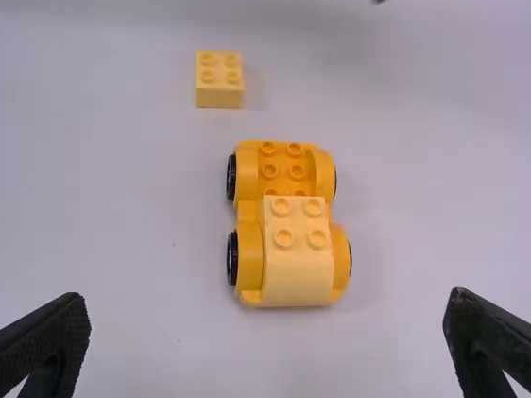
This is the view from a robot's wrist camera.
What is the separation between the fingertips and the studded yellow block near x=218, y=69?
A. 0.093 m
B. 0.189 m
B

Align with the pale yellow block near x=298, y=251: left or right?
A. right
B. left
A

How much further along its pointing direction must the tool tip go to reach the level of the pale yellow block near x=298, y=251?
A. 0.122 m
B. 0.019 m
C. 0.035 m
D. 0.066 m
D

